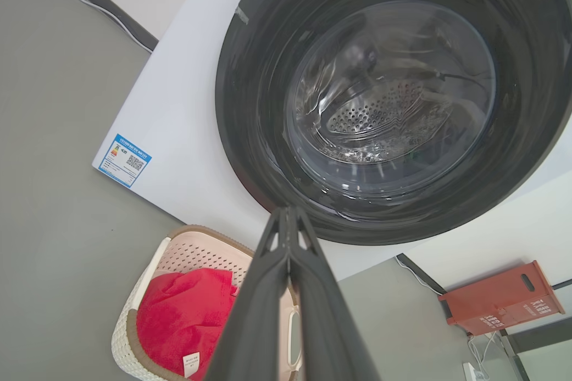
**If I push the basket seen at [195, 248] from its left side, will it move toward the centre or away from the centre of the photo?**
toward the centre

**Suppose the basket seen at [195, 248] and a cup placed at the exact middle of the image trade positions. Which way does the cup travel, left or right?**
left

